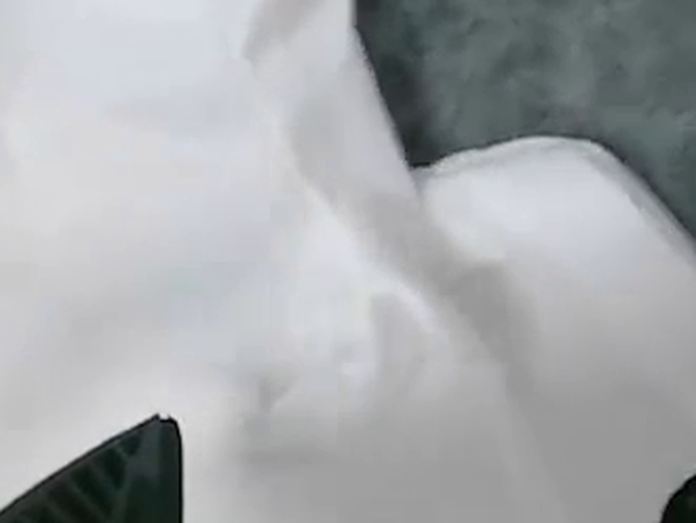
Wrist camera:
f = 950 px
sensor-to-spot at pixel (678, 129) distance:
14.5 cm
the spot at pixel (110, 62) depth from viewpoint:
13.4 cm
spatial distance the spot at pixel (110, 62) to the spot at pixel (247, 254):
3.5 cm
